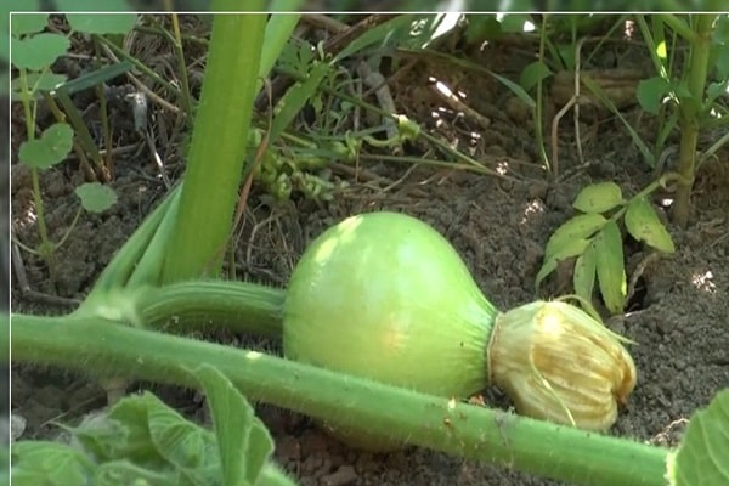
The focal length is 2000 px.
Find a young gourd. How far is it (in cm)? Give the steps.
Pixel: (444, 326)
Edges: (293, 275), (631, 389)
Size in the image = √((631 - 293)² + (389 - 275)²) = 357 px
Real size ≈ 14.3 cm
Depth = focal length × real size / size in the image = 2000 × 14.3 / 357 = 80.1 cm
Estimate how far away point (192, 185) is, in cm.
84.4
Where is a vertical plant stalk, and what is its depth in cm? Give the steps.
Pixel: (218, 146)
Edges: (191, 277), (252, 7)
Size in the image = √((252 - 191)² + (277 - 7)²) = 277 px
Real size ≈ 11.6 cm
Depth = focal length × real size / size in the image = 2000 × 11.6 / 277 = 83.8 cm
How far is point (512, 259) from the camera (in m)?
0.911
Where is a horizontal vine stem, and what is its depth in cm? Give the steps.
Pixel: (214, 306)
Edges: (135, 303), (281, 310)
Size in the image = √((281 - 135)² + (310 - 303)²) = 146 px
Real size ≈ 6.1 cm
Depth = focal length × real size / size in the image = 2000 × 6.1 / 146 = 83.6 cm
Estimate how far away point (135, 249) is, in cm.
87.0
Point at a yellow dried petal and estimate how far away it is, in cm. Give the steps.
Pixel: (560, 365)
Edges: (493, 328), (626, 399)
Size in the image = √((626 - 493)² + (399 - 328)²) = 151 px
Real size ≈ 6.0 cm
Depth = focal length × real size / size in the image = 2000 × 6.0 / 151 = 79.5 cm
